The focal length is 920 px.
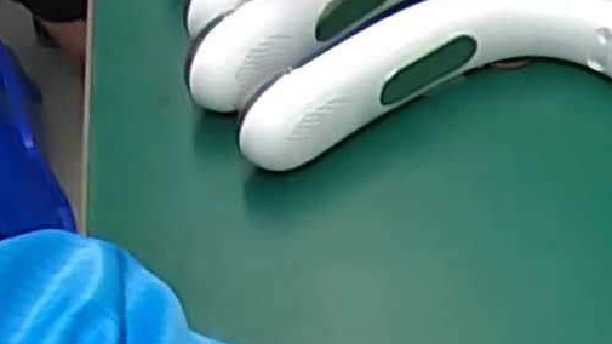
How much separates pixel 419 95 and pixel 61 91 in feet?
3.992

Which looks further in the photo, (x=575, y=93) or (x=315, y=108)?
(x=575, y=93)

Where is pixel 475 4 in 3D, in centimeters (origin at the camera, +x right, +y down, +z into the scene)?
(8.4, -8.3, 45.0)

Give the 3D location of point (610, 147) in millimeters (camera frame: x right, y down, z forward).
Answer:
(152, -12, 451)

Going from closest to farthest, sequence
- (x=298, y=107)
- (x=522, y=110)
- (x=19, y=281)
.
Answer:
(x=19, y=281), (x=298, y=107), (x=522, y=110)

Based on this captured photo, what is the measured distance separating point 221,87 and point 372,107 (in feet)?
0.246

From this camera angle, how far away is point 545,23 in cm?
45.3

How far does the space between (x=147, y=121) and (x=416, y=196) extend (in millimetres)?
143

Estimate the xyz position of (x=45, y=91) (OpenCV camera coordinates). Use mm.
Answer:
(-437, -136, 1591)

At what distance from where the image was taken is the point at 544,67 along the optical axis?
0.485 meters

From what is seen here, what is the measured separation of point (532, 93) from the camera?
48.1 centimetres

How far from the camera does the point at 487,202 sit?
1.443 feet

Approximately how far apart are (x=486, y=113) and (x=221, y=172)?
0.139m

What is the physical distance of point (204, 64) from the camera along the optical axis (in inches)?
17.70

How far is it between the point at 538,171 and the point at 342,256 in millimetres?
105

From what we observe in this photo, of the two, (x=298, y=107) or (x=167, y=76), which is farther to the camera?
(x=167, y=76)

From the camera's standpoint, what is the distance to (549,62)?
48.2 centimetres

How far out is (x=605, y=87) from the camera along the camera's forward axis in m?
0.476

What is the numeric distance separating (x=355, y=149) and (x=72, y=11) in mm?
810

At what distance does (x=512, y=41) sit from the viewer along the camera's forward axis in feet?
1.521

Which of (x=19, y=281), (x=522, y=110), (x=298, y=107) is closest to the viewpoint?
(x=19, y=281)

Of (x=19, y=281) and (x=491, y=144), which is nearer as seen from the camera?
(x=19, y=281)

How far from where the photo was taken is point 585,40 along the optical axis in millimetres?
458
